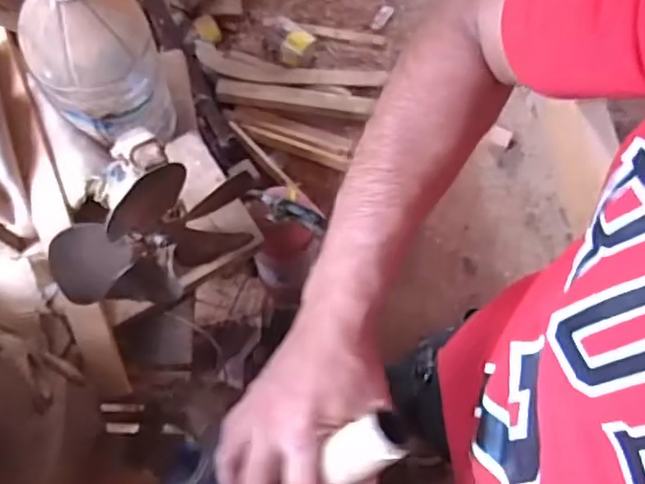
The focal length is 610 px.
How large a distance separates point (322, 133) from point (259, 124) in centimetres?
17.0

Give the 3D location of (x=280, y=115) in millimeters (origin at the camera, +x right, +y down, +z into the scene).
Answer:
(-114, -335, 1617)

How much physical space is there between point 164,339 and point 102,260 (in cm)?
28.1

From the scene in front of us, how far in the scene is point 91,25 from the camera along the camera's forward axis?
0.835 metres

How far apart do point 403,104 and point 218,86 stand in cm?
128.3

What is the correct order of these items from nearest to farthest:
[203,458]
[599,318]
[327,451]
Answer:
[599,318] < [327,451] < [203,458]

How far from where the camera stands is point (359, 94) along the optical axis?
1.671m

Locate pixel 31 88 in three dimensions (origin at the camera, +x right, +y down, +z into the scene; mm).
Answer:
(-481, -253, 989)

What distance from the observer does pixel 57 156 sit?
102.3 cm

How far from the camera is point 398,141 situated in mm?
420

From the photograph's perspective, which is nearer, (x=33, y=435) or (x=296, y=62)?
(x=33, y=435)

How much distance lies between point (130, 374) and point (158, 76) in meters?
0.520

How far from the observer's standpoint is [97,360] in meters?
0.995

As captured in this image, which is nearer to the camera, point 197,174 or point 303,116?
point 197,174

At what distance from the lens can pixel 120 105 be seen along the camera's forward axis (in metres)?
0.943

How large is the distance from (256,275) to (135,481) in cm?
64.0

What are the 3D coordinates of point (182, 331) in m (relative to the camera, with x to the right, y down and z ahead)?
(-0.246, 0.157, 1.053)

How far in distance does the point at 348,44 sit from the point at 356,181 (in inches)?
54.75

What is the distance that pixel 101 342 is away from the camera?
99.7 centimetres

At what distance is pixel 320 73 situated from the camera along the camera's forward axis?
166.5cm

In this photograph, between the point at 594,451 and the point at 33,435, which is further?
the point at 33,435

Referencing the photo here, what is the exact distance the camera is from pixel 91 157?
3.166ft

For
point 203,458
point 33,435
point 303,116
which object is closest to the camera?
point 203,458
